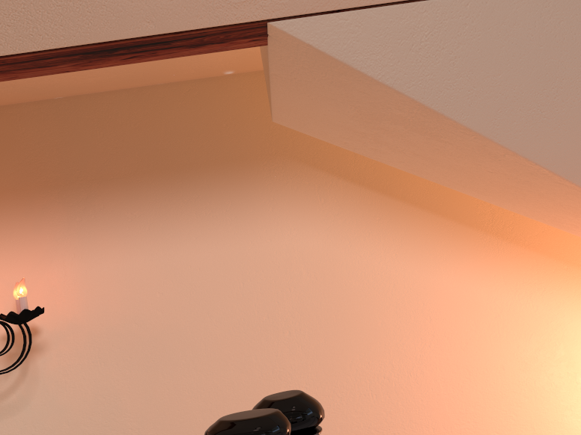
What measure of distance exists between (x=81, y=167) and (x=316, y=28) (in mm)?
1580

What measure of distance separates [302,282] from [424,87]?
1.30m

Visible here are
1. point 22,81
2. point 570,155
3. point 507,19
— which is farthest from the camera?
point 22,81

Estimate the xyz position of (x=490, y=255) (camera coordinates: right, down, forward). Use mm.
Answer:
(783, 152, 2625)

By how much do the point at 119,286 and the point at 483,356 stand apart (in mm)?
1452

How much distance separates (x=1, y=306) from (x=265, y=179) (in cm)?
117

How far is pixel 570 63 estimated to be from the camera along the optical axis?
145 cm

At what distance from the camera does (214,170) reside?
2656 millimetres

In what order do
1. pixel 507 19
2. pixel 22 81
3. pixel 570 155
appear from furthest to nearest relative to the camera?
1. pixel 22 81
2. pixel 570 155
3. pixel 507 19

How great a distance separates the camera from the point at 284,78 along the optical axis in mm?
1645

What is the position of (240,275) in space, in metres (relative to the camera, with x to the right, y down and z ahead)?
(-0.20, 0.23, 2.61)

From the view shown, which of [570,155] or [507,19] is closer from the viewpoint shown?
[507,19]

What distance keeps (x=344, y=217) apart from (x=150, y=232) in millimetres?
772

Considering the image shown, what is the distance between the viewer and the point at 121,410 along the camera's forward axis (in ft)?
8.37

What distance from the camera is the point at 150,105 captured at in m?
2.69

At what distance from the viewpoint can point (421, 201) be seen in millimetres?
2650

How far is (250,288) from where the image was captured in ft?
8.53

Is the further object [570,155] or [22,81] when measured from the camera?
[22,81]

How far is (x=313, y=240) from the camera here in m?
2.62

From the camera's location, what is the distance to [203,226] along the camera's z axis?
2625 millimetres

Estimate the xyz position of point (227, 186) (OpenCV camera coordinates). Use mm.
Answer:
(-250, -123, 2647)

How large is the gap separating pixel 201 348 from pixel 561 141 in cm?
157
